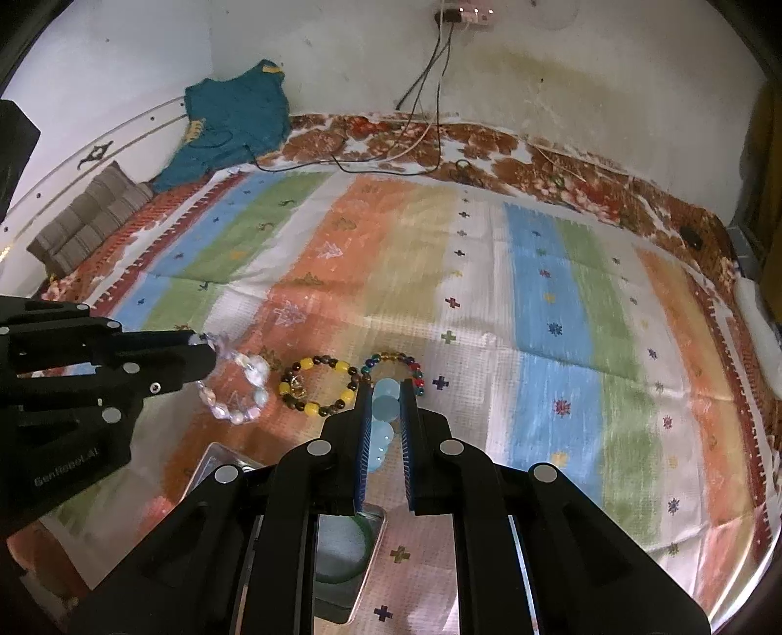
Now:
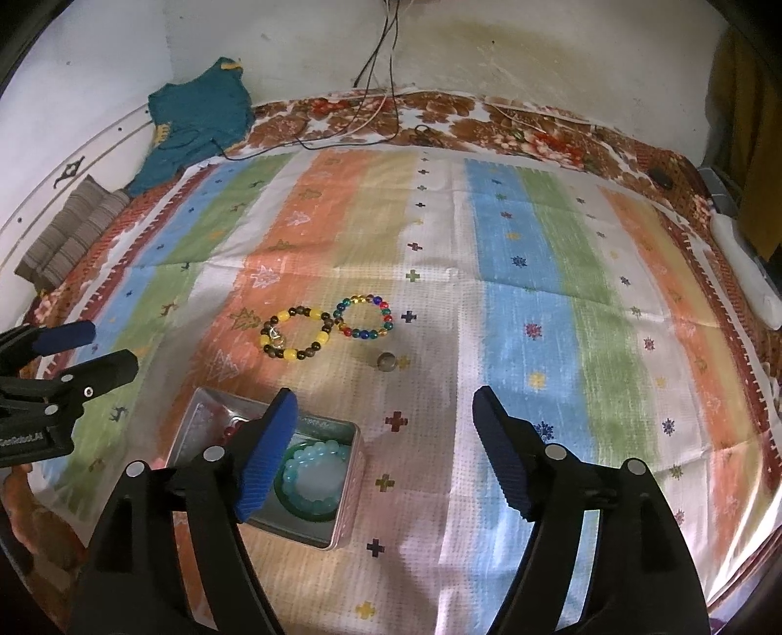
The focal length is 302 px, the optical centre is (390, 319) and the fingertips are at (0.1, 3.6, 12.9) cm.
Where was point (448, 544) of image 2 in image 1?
[454, 615]
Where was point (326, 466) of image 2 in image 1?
[342, 533]
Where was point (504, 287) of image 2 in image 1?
[539, 360]
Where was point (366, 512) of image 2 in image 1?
[378, 580]
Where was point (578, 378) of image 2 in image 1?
[597, 458]
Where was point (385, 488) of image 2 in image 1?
[400, 559]
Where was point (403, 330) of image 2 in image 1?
[433, 397]
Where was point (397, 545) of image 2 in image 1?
[405, 614]
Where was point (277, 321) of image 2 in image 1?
[299, 368]
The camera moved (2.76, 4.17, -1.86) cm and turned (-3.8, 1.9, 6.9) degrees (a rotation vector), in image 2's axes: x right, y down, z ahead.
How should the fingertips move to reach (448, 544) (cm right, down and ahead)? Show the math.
Same point in image 1: (454, 615)
Lens distortion: too large to triangulate
Depth ≈ 17.9 cm
Right of the camera ≈ 4.5 cm
Down from the camera ≈ 17.2 cm
Offset = (right, down, depth) − fingertips = (4.5, 17.2, 17.9) − (0.1, 3.6, 12.9) = (4.4, 13.6, 5.0) cm
Would closing now pinch that exact spot? no
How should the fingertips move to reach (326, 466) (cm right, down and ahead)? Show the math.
Same point in image 1: (342, 533)
Lens distortion: too large to triangulate
Depth ≈ 22.6 cm
Right of the camera ≈ -5.3 cm
Down from the camera ≈ 12.3 cm
Offset = (right, down, depth) − fingertips = (-5.3, 12.3, 22.6) − (0.1, 3.6, 12.9) = (-5.4, 8.7, 9.7) cm
Would closing now pinch that exact spot? no
